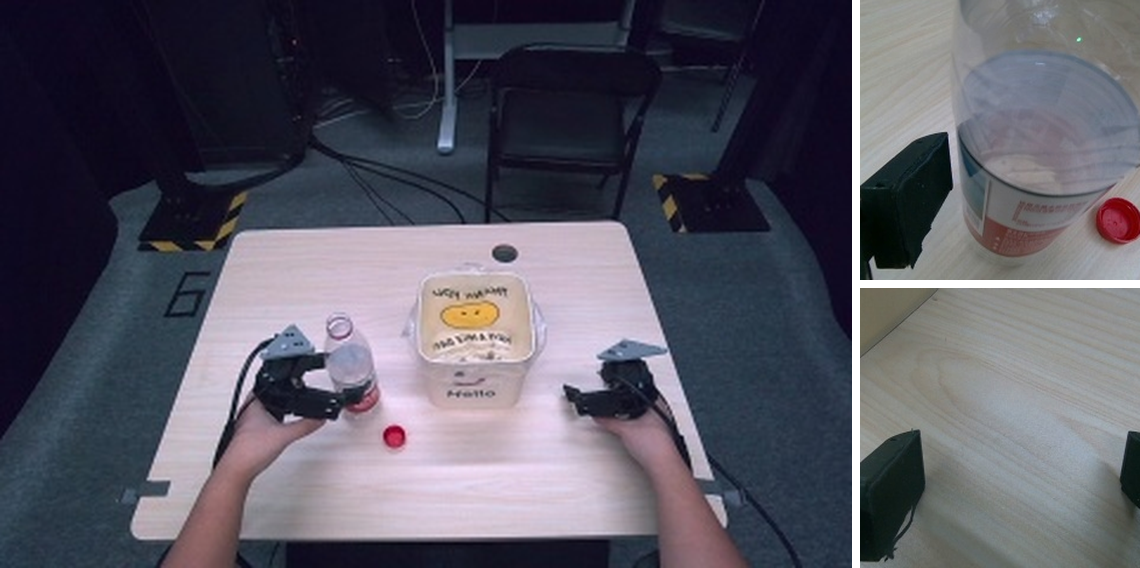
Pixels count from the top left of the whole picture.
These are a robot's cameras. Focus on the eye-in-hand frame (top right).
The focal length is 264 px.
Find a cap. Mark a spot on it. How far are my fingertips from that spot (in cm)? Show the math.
Where the fingertips would meet: pixel (1054, 152), depth ≈ 11.4 cm
Cap: pixel (1119, 219), depth ≈ 20.2 cm
Ahead = object depth − fingertip depth = 20.2 − 11.4 = 8.8 cm
Right of the fingertips ≈ 5.8 cm
Down from the fingertips ≈ 5.8 cm
Total distance = √(ahead² + right² + down²) = √(8.8² + 5.8² + 5.8²) = 12.0 cm
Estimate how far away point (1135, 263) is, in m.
0.19
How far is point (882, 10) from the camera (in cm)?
31.3
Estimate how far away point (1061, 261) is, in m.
0.18
